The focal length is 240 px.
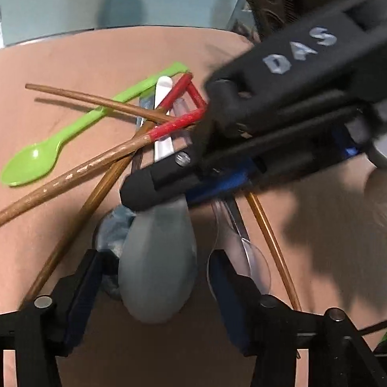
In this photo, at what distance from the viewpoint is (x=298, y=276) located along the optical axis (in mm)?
162

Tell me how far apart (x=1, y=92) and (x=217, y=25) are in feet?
1.087

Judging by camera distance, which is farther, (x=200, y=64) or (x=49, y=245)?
(x=200, y=64)

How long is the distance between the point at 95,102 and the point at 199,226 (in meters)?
0.110

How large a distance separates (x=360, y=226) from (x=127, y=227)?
230 millimetres

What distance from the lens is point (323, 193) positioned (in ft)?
0.669

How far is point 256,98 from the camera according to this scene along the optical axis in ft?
0.213

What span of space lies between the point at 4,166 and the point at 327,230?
0.255m

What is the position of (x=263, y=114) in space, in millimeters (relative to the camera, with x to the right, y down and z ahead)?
(21, -23, 68)

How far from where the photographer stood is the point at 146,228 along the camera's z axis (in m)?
0.116

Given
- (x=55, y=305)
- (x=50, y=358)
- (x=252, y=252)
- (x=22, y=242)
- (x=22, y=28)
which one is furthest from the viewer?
(x=22, y=28)

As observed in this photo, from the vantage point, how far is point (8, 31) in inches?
7.11

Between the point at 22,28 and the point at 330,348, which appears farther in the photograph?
the point at 22,28

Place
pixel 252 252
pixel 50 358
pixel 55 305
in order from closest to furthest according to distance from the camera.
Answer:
pixel 50 358, pixel 55 305, pixel 252 252

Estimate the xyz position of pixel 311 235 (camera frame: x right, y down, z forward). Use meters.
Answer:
(0.097, 0.033, 0.181)

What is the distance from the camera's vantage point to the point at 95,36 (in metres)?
0.196

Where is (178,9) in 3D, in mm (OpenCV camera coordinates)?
(-10, -261, 276)

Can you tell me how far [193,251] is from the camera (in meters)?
0.123

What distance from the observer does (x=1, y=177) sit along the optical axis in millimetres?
119

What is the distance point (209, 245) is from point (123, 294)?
0.060 m

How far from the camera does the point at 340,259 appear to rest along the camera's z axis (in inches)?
7.27

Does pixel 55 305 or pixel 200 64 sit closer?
pixel 55 305

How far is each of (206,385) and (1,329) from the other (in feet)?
0.390
